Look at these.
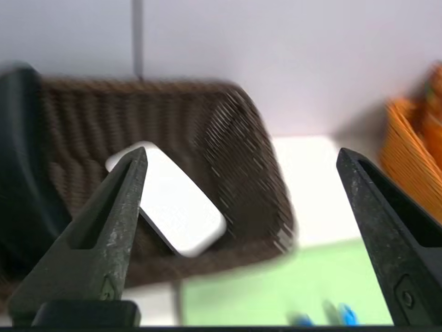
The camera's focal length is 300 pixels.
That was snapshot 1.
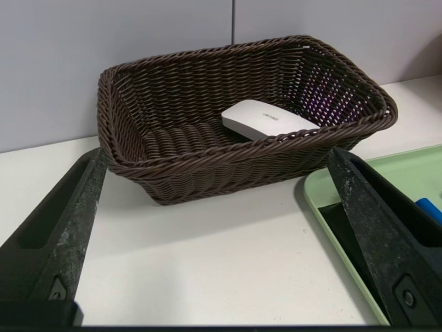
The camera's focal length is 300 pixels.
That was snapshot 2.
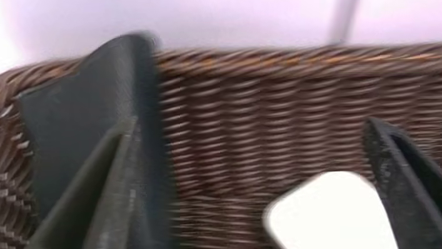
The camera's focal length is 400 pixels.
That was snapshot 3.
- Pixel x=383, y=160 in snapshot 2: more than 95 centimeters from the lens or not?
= No.
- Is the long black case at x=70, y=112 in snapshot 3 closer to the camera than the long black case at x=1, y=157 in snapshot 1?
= Yes.
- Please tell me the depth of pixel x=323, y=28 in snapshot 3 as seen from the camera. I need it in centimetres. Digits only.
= 19.7
